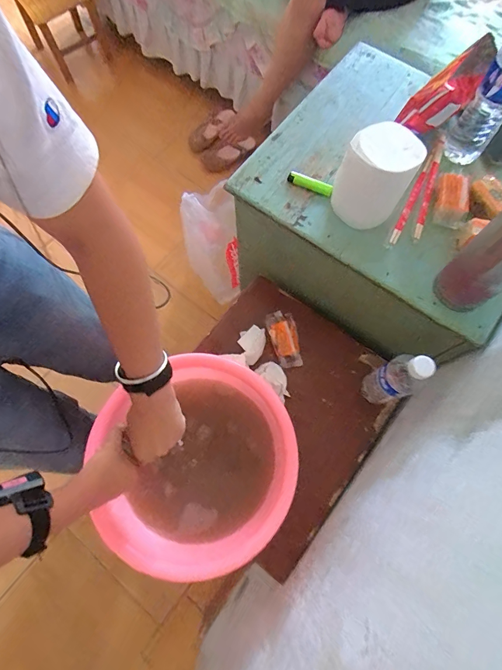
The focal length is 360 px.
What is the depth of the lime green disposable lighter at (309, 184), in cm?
63.0
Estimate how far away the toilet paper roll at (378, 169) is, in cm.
55.1
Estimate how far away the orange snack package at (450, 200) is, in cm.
59.4
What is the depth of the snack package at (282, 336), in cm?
74.1
